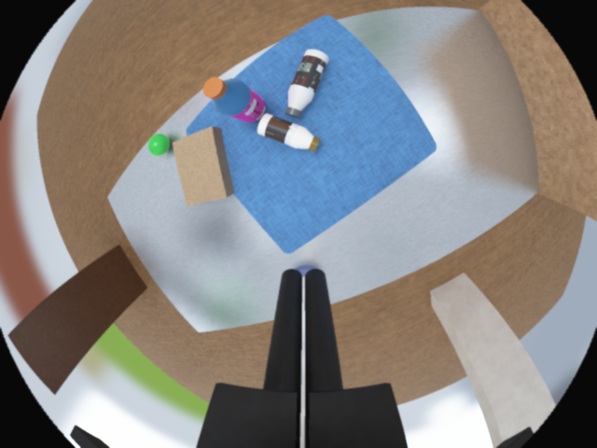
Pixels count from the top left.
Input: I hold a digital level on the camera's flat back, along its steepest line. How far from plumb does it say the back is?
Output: 68 degrees
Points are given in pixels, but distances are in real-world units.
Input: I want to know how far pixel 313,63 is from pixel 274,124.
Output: 0.14 m
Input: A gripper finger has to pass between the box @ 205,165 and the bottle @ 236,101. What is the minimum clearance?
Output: 0.05 m
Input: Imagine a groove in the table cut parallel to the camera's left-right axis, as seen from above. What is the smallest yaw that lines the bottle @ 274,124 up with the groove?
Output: 23 degrees
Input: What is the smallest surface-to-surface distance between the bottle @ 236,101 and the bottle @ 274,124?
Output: 0.01 m
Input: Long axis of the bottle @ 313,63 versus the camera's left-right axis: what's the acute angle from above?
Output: 70 degrees
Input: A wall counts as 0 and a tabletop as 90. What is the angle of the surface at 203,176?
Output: 90 degrees
